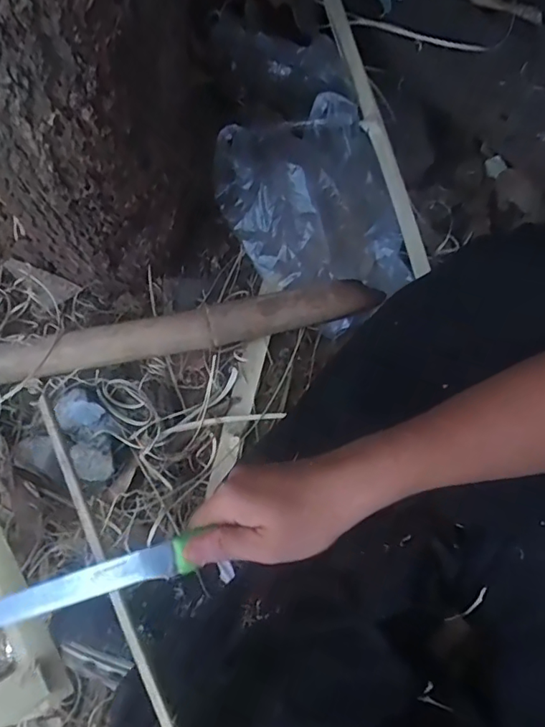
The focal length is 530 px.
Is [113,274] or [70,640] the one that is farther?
[113,274]

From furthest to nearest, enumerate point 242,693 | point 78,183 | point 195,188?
point 195,188 → point 78,183 → point 242,693

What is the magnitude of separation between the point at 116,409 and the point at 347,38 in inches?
19.35

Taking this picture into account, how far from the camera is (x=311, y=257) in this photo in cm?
60.0

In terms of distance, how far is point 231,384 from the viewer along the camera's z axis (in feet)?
1.911

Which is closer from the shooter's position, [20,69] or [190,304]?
[20,69]

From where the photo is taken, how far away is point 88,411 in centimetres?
55.3

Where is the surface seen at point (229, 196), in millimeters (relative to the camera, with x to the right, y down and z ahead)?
(-48, -186, 586)

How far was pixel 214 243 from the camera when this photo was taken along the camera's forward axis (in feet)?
2.092

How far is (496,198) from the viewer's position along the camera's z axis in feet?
2.311

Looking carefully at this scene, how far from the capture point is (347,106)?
58.7cm

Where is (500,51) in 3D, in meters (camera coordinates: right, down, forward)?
(0.267, -0.365, 0.616)

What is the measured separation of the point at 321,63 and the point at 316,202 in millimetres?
177

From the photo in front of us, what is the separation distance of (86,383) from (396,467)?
0.360 meters

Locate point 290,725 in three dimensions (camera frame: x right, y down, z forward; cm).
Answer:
(1.1, 23.4, 34.1)

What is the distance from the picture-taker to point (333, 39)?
0.618 metres

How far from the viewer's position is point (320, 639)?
377 mm

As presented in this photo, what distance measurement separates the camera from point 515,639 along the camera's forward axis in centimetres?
41.5

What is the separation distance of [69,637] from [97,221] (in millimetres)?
356

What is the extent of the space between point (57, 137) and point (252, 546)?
307mm

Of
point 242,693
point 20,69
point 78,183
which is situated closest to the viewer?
point 20,69

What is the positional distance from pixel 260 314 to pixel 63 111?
0.895 ft

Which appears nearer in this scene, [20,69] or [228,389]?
[20,69]
